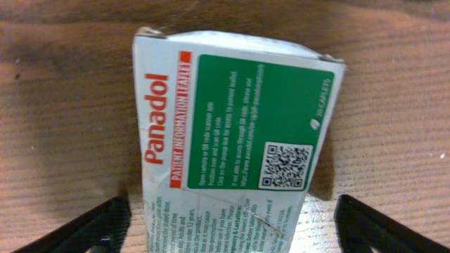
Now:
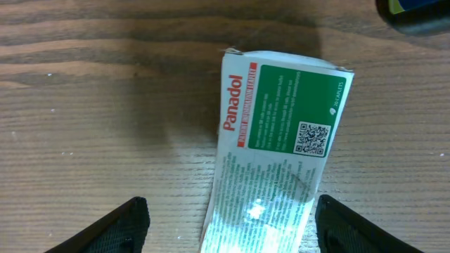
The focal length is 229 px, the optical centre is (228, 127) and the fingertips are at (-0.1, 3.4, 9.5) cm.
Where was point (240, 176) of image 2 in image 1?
[179, 230]
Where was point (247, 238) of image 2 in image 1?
out of view
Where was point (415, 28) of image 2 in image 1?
out of view
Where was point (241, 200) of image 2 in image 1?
out of view
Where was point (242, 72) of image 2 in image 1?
[168, 67]
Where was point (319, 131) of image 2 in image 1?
[296, 155]
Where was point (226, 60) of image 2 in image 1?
[138, 48]
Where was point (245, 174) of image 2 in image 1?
[186, 227]
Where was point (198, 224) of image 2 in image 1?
out of view
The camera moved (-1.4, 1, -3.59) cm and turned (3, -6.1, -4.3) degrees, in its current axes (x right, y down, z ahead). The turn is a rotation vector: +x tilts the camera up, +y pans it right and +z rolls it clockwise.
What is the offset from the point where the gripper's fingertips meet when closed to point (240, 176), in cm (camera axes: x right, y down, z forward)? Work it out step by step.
Match in image 1: (179, 230)
Lens distortion: small
Corrected for the turn = (179, 230) rotated by (-3, 6.1, 4.3) degrees = (195, 240)
Disparity in y = 240 - 176 = 64 px
Pixels from centre = 240 - 127 = 113 px
Depth = (focal length * move down - pixels from centre * move ahead) / disparity = (229 * 1 - 113 * (-3.59)) / 64 = (229 - (-405.67)) / 64 = 634.67 / 64 = 9.9 cm
Right of the camera = (x - centre x) * depth / focal length = (240 - 228) * 9.9 / 229 = 0.5 cm
Down from the camera = (y - centre y) * depth / focal length = (176 - 127) * 9.9 / 229 = 2.1 cm
Offset = (right, down, depth) - fingertips = (0.5, 2.1, 9.9) - (-0.1, 3.4, 9.5) = (0.6, -1.3, 0.4) cm
Would the fingertips close on that exact spot? maybe
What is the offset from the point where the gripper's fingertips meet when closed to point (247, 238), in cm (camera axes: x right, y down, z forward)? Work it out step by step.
Match in image 1: out of view, so can't triangulate
Depth ≈ 10.7 cm
Right of the camera = (x - centre x) * depth / focal length = (247 - 228) * 10.7 / 229 = 0.9 cm
Down from the camera = (y - centre y) * depth / focal length = (238 - 127) * 10.7 / 229 = 5.2 cm
Offset = (right, down, depth) - fingertips = (0.9, 5.2, 10.7) - (-0.1, 3.4, 9.5) = (1.0, 1.8, 1.2) cm
Would the fingertips close on that exact spot? no
